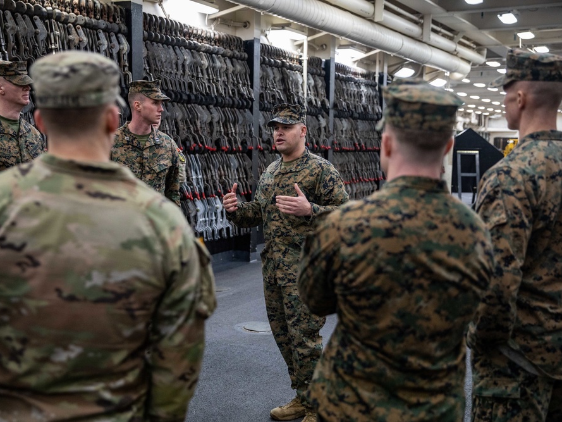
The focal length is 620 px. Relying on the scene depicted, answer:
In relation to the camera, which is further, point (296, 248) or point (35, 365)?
point (296, 248)

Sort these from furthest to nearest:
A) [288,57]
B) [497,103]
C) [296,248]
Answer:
[497,103] > [288,57] > [296,248]

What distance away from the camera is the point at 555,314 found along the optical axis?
2.40m

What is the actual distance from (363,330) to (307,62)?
866 cm

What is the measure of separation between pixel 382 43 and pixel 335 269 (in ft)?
29.2

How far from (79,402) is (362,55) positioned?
38.3ft

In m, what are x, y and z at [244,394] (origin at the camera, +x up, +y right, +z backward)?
(-1.22, -0.24, -4.13)

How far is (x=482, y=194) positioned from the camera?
242cm

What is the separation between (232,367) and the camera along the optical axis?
4.62 metres

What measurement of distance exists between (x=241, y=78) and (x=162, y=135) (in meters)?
3.91

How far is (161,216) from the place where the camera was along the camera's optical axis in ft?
5.15

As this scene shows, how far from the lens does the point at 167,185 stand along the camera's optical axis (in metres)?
4.91

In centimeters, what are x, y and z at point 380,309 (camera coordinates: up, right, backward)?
(-29, 29, -181)

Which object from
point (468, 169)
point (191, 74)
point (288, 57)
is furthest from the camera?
point (468, 169)

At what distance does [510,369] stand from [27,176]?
1880 millimetres

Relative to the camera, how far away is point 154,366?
63.4 inches

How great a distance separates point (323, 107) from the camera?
10691mm

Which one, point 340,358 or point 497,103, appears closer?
point 340,358

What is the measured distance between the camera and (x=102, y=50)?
6245 millimetres

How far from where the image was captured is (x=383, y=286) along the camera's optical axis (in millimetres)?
1794

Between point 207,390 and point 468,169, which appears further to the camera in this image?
point 468,169

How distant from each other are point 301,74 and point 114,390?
8.72 m

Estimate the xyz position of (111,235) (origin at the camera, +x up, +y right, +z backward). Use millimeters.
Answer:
(-59, -407, -1490)
